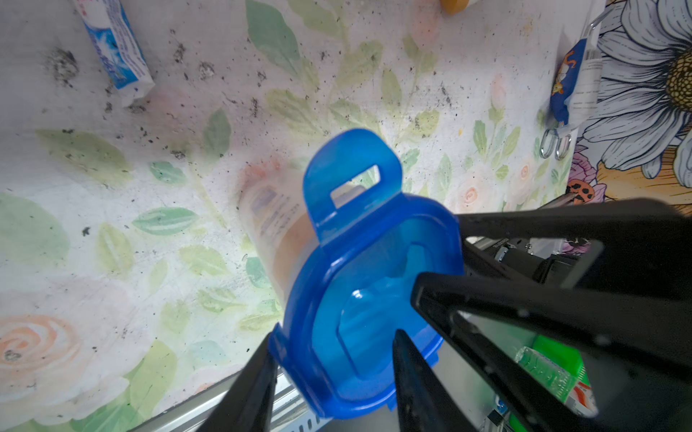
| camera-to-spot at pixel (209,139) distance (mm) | 174 |
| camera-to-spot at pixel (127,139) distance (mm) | 152 |
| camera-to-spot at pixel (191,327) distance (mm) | 198 |
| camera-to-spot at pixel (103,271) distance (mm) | 161 |
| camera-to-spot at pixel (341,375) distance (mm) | 100 |
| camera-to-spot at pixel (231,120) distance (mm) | 178 |
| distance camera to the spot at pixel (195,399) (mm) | 214 |
